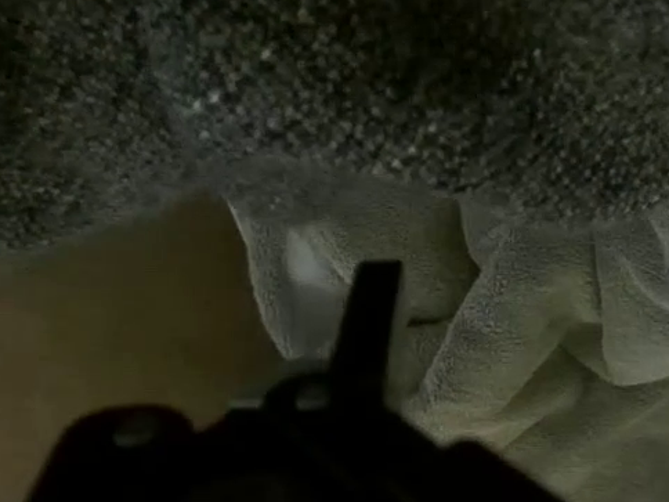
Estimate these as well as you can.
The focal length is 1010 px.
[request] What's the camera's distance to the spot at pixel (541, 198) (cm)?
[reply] 18.9
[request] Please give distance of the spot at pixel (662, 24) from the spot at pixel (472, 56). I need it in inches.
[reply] 1.3
